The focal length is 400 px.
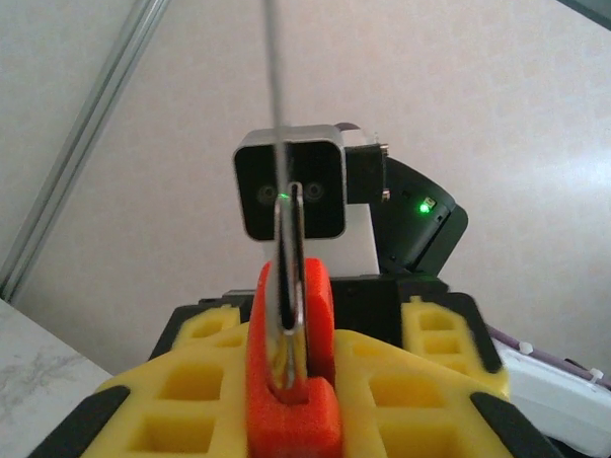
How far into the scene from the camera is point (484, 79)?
655mm

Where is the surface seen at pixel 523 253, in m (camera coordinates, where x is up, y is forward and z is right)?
(-0.042, 0.677, 0.369)

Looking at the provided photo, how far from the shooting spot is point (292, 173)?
0.493ft

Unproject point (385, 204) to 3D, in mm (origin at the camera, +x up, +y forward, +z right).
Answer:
(14, 229, 46)

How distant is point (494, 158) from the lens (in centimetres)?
66.6

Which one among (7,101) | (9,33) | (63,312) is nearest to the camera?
(9,33)

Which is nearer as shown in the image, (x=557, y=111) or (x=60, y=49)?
(x=60, y=49)

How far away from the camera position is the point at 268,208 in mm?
155

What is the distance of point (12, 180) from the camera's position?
644 millimetres

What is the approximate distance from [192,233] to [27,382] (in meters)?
0.340

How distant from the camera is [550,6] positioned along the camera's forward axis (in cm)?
63.3

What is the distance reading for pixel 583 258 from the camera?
0.668 metres

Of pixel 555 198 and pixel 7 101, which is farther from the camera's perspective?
pixel 555 198

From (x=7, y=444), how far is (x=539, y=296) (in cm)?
81.4

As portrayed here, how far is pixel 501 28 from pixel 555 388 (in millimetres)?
577

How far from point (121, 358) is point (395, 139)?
66.2 cm

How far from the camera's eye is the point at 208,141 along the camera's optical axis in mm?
716

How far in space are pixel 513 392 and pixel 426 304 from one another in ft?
0.681

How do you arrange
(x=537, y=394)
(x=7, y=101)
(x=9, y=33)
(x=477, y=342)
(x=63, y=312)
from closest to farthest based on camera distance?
(x=477, y=342) < (x=537, y=394) < (x=9, y=33) < (x=7, y=101) < (x=63, y=312)

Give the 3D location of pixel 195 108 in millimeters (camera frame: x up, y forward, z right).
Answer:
(218, 713, -201)

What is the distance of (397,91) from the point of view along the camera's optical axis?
672 mm

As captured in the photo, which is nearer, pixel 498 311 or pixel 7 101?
pixel 7 101

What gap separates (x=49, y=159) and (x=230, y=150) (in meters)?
0.326
